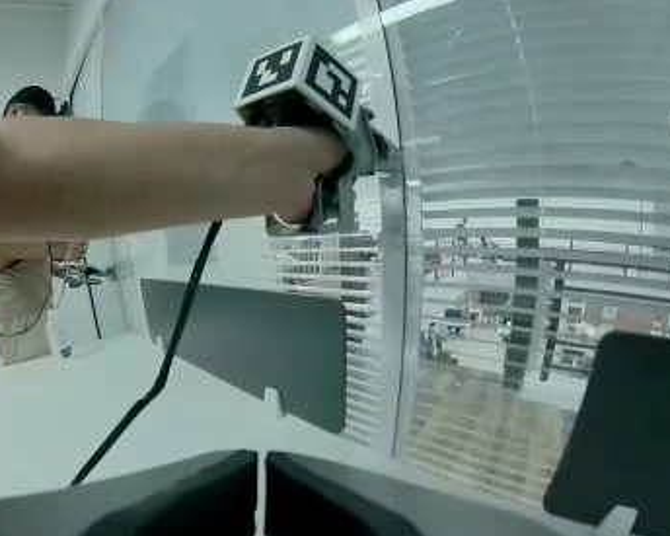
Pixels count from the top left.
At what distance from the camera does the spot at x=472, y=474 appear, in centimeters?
It's roughly 36 cm from the lens.
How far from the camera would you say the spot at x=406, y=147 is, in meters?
0.38 m, roughly.
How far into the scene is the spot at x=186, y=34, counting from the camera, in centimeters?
Its depth is about 60 cm.
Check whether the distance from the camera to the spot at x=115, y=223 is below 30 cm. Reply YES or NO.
YES
